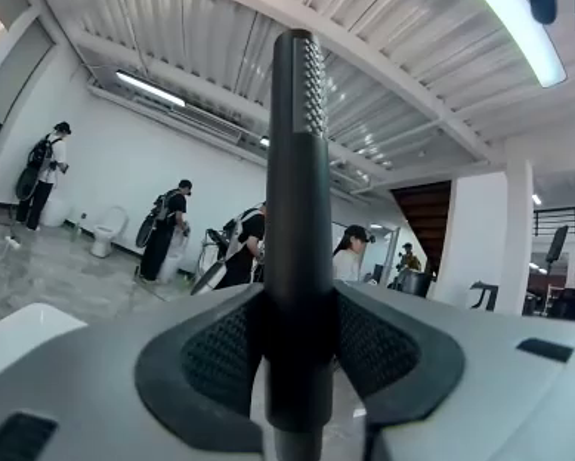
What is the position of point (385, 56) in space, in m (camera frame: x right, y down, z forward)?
(0.794, -1.351, 1.339)

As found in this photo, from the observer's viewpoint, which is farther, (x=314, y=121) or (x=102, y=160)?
(x=102, y=160)

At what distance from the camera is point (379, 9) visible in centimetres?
96.3

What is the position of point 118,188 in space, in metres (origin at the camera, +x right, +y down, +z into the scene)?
(-3.020, -0.618, 3.429)

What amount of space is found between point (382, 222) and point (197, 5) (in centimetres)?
478.2

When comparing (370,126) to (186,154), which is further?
(186,154)

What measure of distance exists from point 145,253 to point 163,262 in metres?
0.298

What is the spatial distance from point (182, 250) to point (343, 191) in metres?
3.175

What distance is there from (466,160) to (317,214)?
308.6 cm

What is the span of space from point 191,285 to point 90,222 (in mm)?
2171

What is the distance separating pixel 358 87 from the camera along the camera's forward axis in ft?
6.024

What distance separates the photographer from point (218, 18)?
138.7cm

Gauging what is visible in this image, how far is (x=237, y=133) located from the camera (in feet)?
11.510

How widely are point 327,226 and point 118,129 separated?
15.798 ft

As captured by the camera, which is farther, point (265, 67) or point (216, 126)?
point (216, 126)

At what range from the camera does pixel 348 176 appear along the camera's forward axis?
3.910 metres

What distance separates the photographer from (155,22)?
1.533 metres

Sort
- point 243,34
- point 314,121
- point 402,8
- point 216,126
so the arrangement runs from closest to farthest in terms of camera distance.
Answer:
1. point 314,121
2. point 402,8
3. point 243,34
4. point 216,126

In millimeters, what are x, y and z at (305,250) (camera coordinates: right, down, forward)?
(7, 8, 93)

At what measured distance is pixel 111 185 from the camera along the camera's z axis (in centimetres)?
337.3

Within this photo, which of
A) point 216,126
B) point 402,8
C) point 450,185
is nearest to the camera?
point 402,8

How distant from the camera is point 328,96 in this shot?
2125 mm

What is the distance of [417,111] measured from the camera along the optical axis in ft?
6.108
